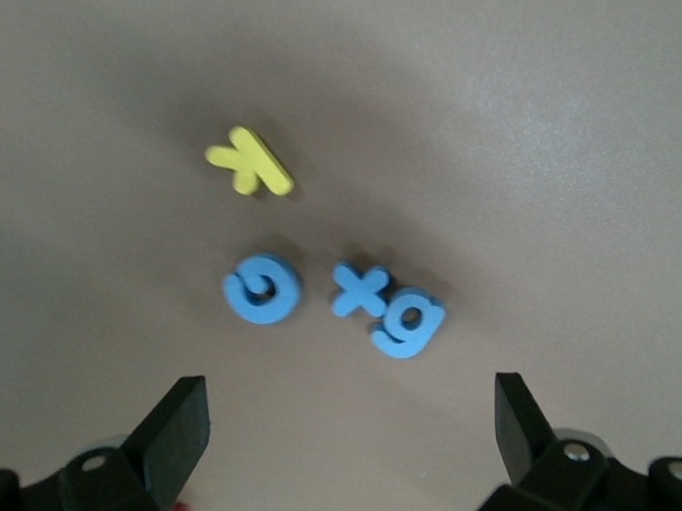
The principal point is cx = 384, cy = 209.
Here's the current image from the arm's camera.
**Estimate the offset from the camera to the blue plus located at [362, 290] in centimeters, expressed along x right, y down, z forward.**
(-0.9, 3.6, 21.9)

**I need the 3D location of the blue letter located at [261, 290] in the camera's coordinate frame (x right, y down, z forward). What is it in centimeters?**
(-5.5, 3.7, 22.1)

